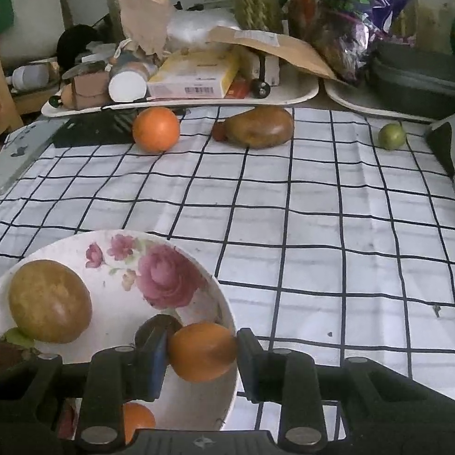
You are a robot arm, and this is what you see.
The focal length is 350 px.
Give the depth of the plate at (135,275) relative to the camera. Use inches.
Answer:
10.0
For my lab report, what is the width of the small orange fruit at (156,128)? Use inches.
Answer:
2.0
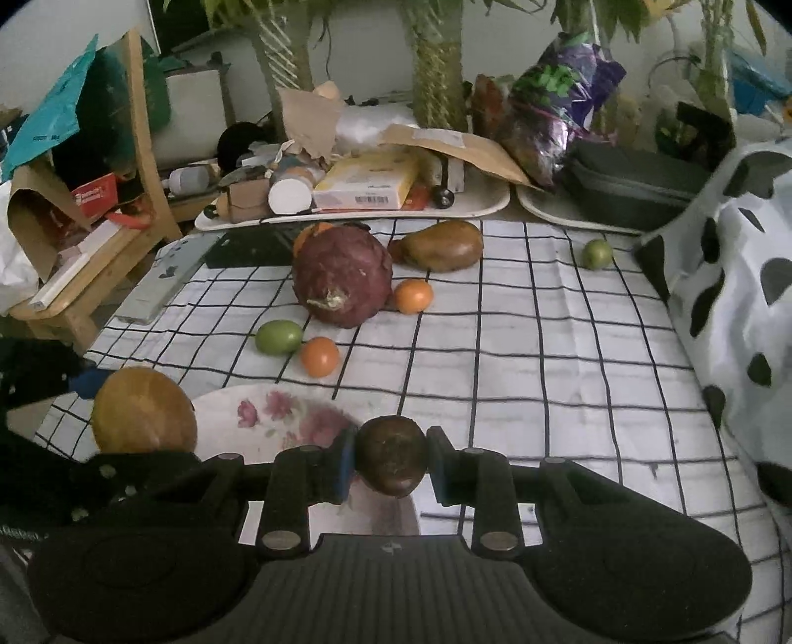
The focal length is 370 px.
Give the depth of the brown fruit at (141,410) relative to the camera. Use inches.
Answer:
5.2
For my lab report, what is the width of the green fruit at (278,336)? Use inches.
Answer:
1.0
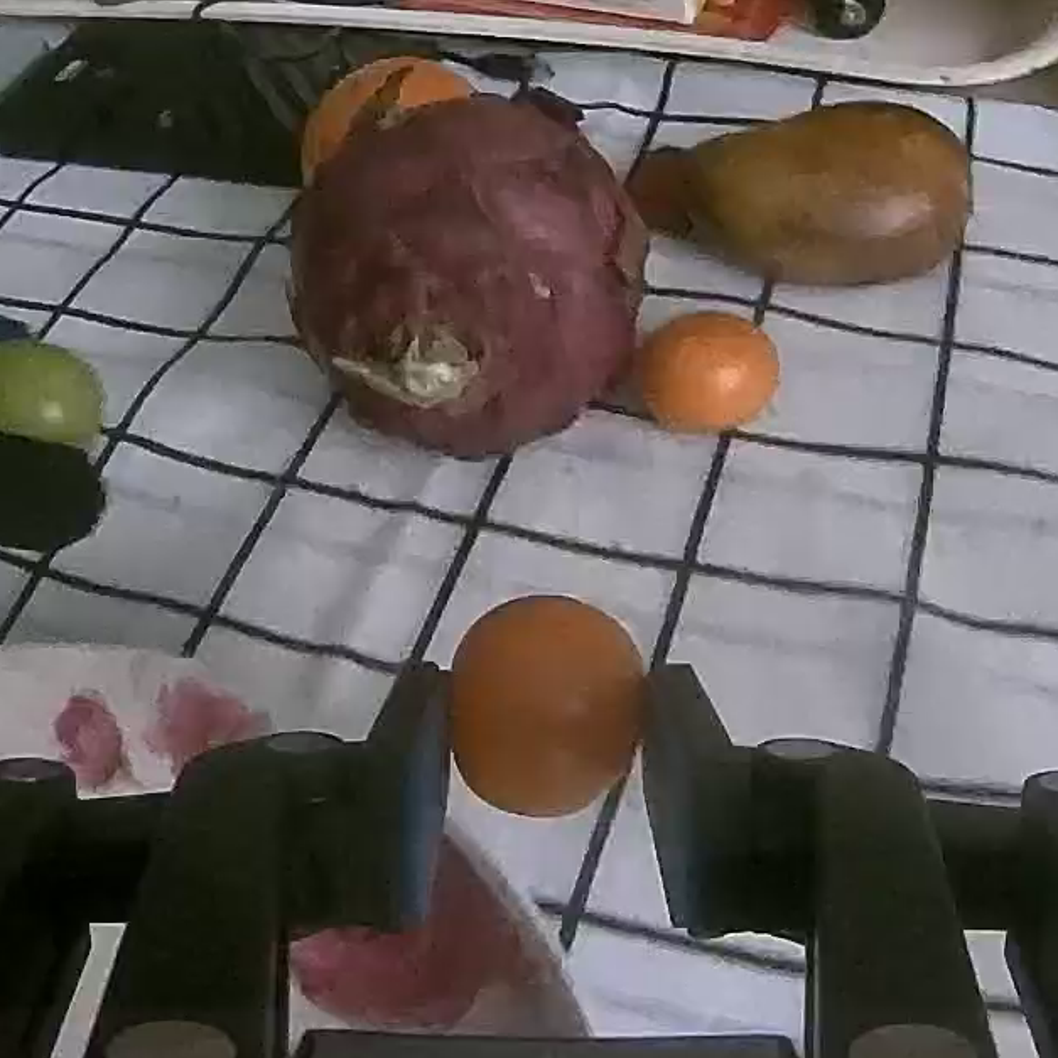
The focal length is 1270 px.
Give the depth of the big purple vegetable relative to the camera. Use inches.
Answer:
9.6
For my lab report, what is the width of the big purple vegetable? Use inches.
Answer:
2.9
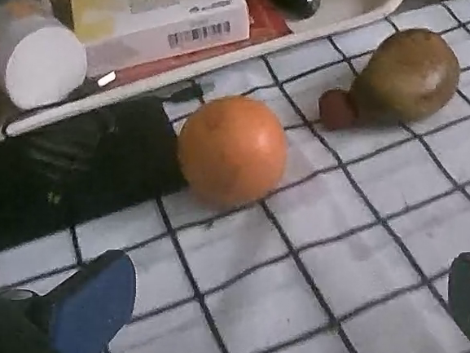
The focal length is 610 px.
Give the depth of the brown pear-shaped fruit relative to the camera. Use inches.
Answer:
12.5
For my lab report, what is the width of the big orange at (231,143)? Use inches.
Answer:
2.0
